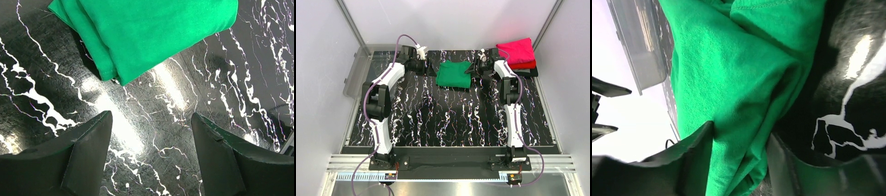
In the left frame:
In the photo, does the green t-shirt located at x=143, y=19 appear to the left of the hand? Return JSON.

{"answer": true}

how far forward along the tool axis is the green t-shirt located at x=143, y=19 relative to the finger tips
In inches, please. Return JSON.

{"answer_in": 5.1}

